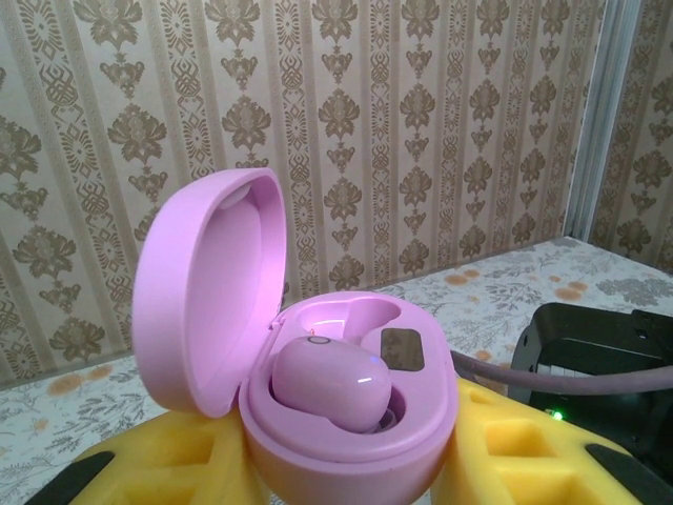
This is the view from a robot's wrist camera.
Q1. Give an estimate of the distance between the seated bud at column 331, row 384 and the lid at column 210, row 295.
A1. About 3 centimeters

Q2. Give an estimate of the distance between the pocket at column 360, row 312 and the spot at column 506, row 85.
A2. About 76 centimeters

Q3. Give an estimate of the distance between the spot at column 126, row 354 and the spot at column 531, row 211.
A3. About 81 centimeters

Q4. Give an estimate of the distance between the spot at column 330, row 38 and the spot at column 633, row 190.
A4. About 67 centimeters

